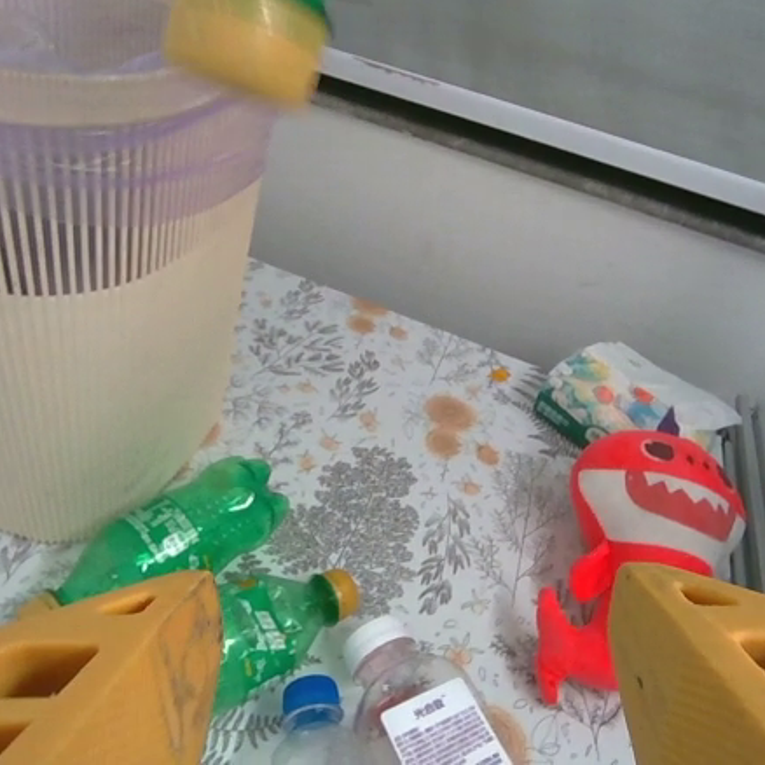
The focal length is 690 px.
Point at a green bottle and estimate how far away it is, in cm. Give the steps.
Location: (196, 528)
Edge pixels: (65, 603), (268, 487)
Apparent span = sqrt((268 - 65)^2 + (603 - 487)^2) = 234 px
Actual span ≈ 12.9 cm
Depth = focal length * actual span / apparent span = 690 * 12.9 / 234 = 38.0 cm
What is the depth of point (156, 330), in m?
0.359
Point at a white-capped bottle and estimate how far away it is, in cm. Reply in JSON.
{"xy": [421, 711], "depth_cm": 35.2}
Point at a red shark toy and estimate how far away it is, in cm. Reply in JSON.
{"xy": [655, 502], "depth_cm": 45.5}
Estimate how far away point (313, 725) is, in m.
0.340
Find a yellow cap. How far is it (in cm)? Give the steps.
Location: (341, 580)
Edge pixels: (336, 569), (352, 613)
Apparent span = sqrt((352 - 336)^2 + (613 - 569)^2) = 47 px
Actual span ≈ 2.7 cm
Depth = focal length * actual span / apparent span = 690 * 2.7 / 47 = 39.6 cm
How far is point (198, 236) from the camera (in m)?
0.358
